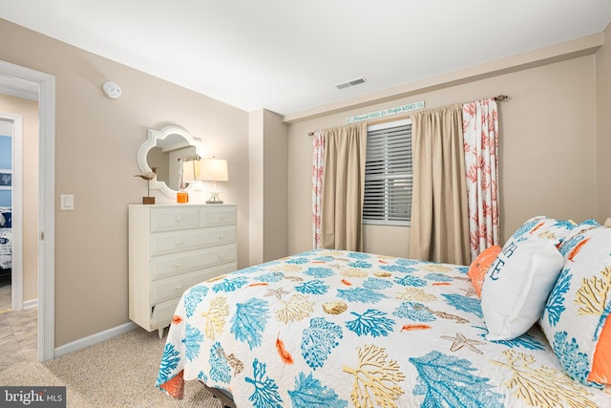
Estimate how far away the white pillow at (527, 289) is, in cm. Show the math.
Edges: (539, 238), (491, 341)
Actual size ≈ 40.1 cm
Apparent size = √((539 - 491)² + (341 - 238)²) = 114 px
Focal length ≈ 260 px
Depth = focal length × actual size / apparent size = 260 × 40.1 / 114 = 91.5 cm
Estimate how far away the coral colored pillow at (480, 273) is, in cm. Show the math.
Edges: (499, 245), (477, 295)
Actual size ≈ 32.7 cm
Apparent size = √((499 - 477)² + (295 - 245)²) = 55 px
Depth = focal length × actual size / apparent size = 260 × 32.7 / 55 = 154.6 cm
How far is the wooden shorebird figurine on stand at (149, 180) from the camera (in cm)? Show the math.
Edges: (153, 167), (153, 204)
Actual size ≈ 35.8 cm
Apparent size = 204 - 167 = 37 px
Depth = focal length × actual size / apparent size = 260 × 35.8 / 37 = 251.6 cm
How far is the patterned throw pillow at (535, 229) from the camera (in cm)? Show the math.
Edges: (503, 247), (577, 224)
Actual size ≈ 41.6 cm
Apparent size = √((577 - 503)² + (247 - 224)²) = 77 px
Depth = focal length × actual size / apparent size = 260 × 41.6 / 77 = 140.5 cm
